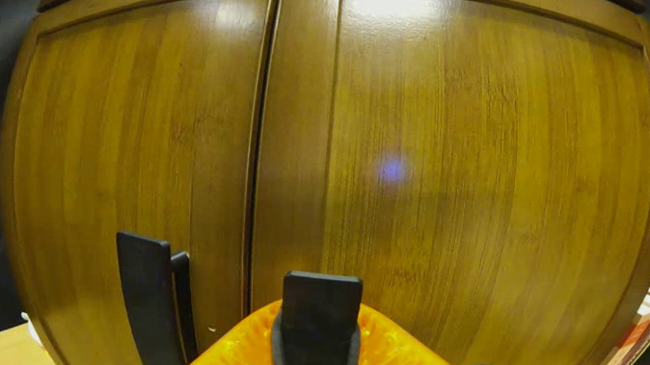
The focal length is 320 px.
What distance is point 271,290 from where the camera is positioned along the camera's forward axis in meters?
0.14

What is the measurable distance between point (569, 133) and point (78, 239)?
0.972ft

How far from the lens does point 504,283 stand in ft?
0.40

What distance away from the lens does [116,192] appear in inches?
5.86

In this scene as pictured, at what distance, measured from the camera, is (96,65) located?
0.14 meters

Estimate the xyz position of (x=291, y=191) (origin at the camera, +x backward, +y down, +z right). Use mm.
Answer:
(-131, 4, -14)

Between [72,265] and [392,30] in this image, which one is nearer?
[392,30]

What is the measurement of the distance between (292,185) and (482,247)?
0.09 m

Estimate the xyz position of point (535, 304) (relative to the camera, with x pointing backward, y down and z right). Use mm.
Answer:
(-121, 74, 109)

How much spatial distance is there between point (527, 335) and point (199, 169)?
0.20m

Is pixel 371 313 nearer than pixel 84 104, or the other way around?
pixel 371 313

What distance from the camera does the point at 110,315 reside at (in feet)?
0.53

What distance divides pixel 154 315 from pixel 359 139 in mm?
127

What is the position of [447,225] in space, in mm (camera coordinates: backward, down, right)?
(-125, 22, 53)

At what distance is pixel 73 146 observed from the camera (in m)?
0.15

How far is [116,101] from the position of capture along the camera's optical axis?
5.68 inches

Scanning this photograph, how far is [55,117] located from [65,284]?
0.15 m

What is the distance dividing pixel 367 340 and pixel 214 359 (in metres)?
0.06

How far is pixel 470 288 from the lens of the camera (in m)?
0.12

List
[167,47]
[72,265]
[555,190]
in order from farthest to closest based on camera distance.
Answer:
[72,265] > [167,47] > [555,190]

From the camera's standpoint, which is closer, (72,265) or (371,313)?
(371,313)

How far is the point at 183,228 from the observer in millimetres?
142

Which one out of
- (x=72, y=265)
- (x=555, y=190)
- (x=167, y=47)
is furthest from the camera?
(x=72, y=265)
